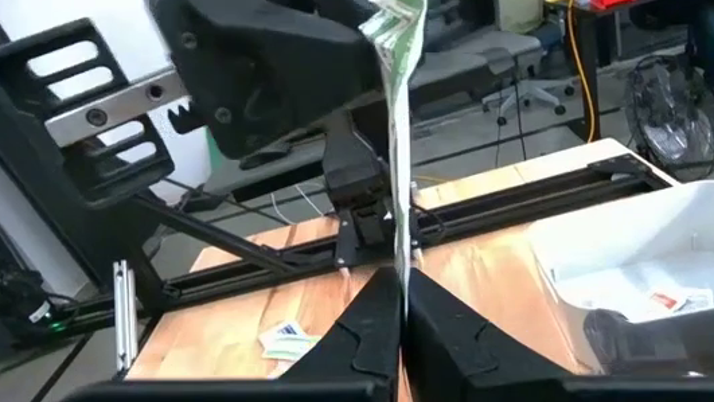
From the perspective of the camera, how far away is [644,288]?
0.425 metres

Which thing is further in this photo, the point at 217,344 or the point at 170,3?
the point at 217,344

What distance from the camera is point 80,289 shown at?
8.866ft

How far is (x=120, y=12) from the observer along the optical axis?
299.7 cm

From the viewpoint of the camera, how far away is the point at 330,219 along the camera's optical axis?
2.545ft

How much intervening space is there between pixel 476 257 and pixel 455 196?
16.9 centimetres

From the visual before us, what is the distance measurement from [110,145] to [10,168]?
285.6cm

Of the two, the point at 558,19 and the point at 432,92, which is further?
the point at 558,19

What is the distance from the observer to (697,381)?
3.5cm

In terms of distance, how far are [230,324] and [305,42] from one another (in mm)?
556

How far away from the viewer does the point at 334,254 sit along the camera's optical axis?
0.646 metres

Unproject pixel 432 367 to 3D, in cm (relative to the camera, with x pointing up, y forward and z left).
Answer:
(-2.8, 7.2, -1.3)

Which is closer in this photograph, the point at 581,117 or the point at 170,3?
the point at 170,3

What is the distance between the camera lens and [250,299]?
0.642 meters

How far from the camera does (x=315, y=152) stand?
3.141ft

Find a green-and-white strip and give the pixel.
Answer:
(397, 128)

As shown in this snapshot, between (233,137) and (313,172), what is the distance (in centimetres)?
79.8

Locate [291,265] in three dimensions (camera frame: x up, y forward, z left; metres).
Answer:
(-0.096, 0.647, 0.098)
